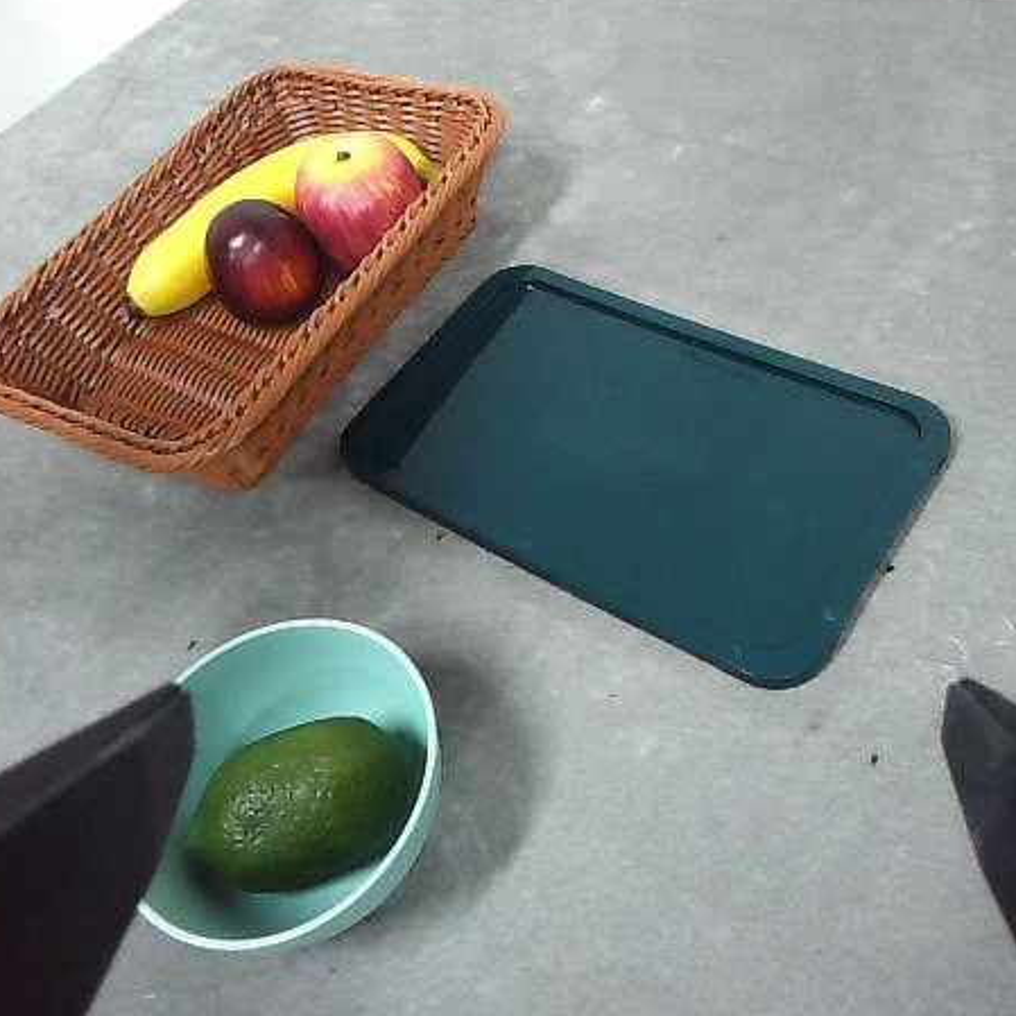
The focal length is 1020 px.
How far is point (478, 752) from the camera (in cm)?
41.3
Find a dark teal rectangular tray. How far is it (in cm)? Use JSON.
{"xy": [718, 485], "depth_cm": 46.9}
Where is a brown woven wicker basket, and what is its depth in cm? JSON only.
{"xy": [200, 392], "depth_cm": 55.5}
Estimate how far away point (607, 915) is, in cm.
36.7
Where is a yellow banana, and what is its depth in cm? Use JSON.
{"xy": [170, 279], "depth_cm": 56.8}
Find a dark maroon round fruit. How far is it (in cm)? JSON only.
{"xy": [265, 263], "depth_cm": 53.9}
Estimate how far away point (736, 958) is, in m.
0.35
